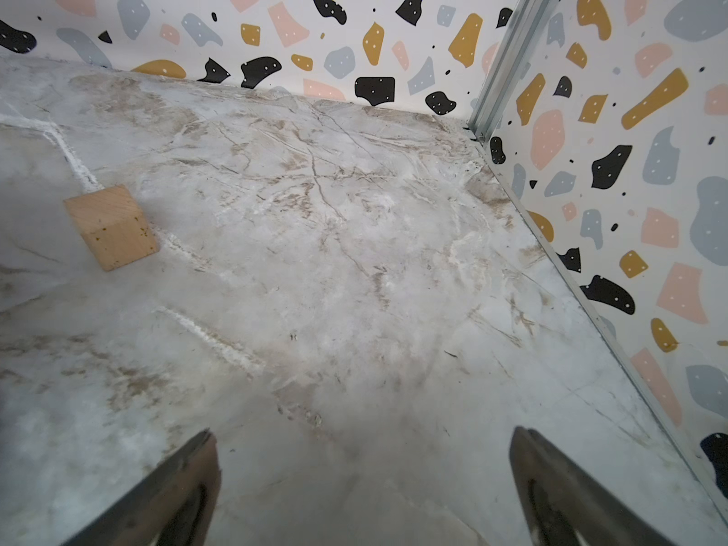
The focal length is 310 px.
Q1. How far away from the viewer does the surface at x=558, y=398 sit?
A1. Roughly 18.9 centimeters.

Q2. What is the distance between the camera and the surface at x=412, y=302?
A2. Roughly 21.2 centimeters.

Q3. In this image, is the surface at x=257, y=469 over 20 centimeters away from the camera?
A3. No.

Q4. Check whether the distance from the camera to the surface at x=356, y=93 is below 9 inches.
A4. No.

